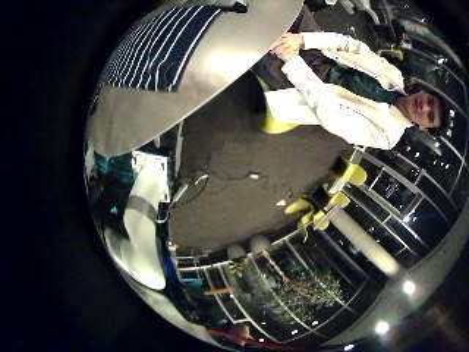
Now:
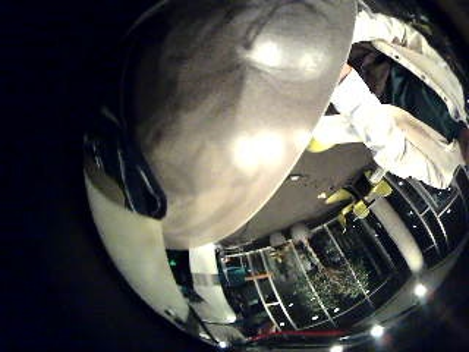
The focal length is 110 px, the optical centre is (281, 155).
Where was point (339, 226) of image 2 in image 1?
[300, 238]
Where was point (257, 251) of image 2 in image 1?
[214, 266]
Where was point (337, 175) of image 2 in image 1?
[296, 183]
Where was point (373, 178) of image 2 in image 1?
[331, 189]
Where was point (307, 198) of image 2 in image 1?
[265, 206]
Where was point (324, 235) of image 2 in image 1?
[287, 251]
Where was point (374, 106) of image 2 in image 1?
[310, 77]
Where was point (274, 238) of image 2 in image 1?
[232, 250]
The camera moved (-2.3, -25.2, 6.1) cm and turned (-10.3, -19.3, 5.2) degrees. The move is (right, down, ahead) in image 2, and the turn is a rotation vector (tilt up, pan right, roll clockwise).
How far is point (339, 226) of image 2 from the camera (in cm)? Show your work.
In image 1: (300, 238)
Lens distortion: too large to triangulate
Depth by eye: about 368.2 cm
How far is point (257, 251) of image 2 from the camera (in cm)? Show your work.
In image 1: (214, 266)
Lens distortion: too large to triangulate
Depth by eye: about 269.9 cm
